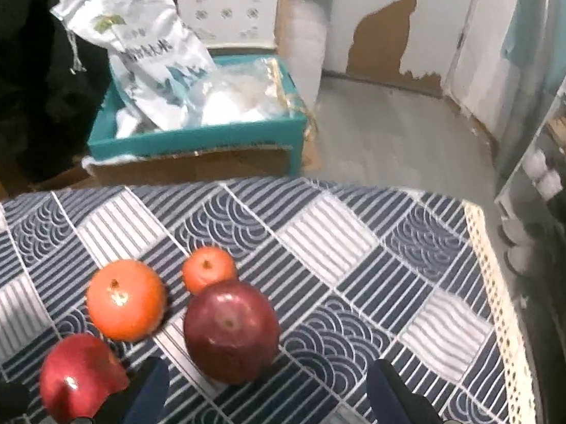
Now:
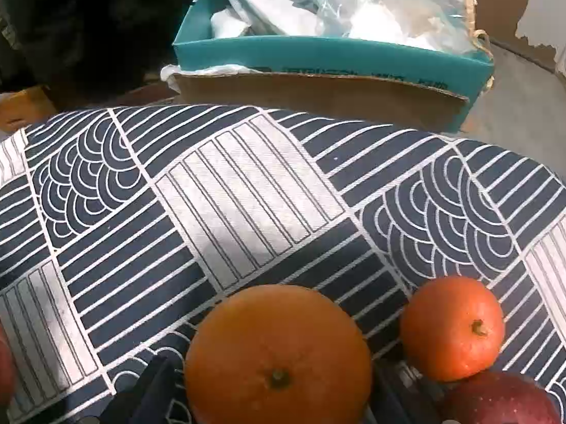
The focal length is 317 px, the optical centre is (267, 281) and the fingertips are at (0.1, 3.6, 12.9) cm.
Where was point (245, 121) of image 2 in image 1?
[118, 195]
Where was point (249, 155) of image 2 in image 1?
[120, 212]
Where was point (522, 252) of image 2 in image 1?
[275, 233]
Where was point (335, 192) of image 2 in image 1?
[160, 224]
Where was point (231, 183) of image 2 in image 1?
[113, 227]
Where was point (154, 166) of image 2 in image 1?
[77, 222]
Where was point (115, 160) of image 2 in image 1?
[57, 221]
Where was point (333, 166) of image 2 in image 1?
[161, 211]
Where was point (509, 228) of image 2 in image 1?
[263, 221]
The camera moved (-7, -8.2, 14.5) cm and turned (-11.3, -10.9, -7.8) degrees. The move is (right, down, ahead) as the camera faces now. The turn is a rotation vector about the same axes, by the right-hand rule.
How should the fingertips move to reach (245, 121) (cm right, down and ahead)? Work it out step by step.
In image 1: (118, 195)
Lens distortion: too large to triangulate
Depth ≈ 15.5 cm
Right of the camera ≈ -1.2 cm
Down from the camera ≈ -8.6 cm
From the fingertips = (right, down, depth) − fingertips = (-1.2, -8.6, 15.5) − (0.1, 3.6, 12.9) = (-1.3, -12.2, 2.6) cm
Between the fingers? no
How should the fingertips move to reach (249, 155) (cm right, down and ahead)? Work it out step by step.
In image 1: (120, 212)
Lens distortion: too large to triangulate
Depth ≈ 15.2 cm
Right of the camera ≈ -0.9 cm
Down from the camera ≈ -6.4 cm
From the fingertips = (right, down, depth) − fingertips = (-0.9, -6.4, 15.2) − (0.1, 3.6, 12.9) = (-1.0, -10.0, 2.3) cm
Between the fingers? no
